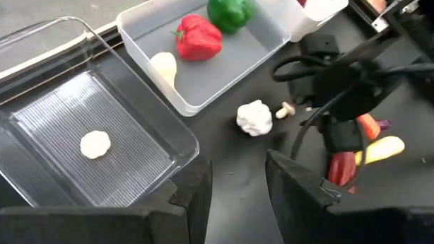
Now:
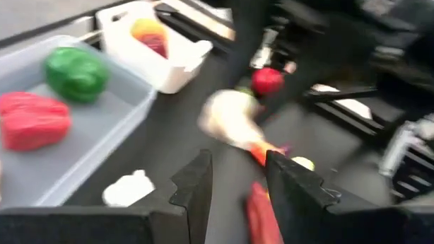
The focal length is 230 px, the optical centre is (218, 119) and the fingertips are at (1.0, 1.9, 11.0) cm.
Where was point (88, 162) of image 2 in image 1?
[230, 85]
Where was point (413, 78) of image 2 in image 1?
out of view
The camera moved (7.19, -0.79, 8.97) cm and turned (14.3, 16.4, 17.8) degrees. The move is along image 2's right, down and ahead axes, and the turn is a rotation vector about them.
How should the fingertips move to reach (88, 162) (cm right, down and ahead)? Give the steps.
Match in image 1: (230, 85)
Lens distortion: small
With the camera's turn undone = (230, 85) rotated by (-14.3, -16.4, -17.8) degrees = (162, 150)
Parallax in x = 162 − 88 = 74 px
Pixels from centre = 162 − 218 = -56 px
Depth = (focal length × move right − pixels from centre × move ahead) / parallax = (230 × 7.19 − (-56) × 8.97) / 74 = (1653.7 − (-502.32)) / 74 = 2156.02 / 74 = 29.1 cm
Right of the camera ≈ -16.7 cm
Down from the camera ≈ 5.4 cm
From the fingertips = (right, down, depth) − fingertips = (-16.7, 5.4, 29.1) − (1.0, 1.9, 11.0) = (-17.7, 3.5, 18.1) cm
Between the fingers? no
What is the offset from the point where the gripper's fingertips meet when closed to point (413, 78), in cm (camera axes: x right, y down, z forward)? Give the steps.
Match in image 1: out of view, so can't triangulate
Depth by eye ≈ 11.5 cm
Right of the camera ≈ 9.9 cm
Down from the camera ≈ -2.1 cm
From the fingertips = (right, down, depth) − fingertips = (9.9, -2.1, 11.5) − (1.0, 1.9, 11.0) = (8.9, -4.0, 0.5) cm
Between the fingers? no
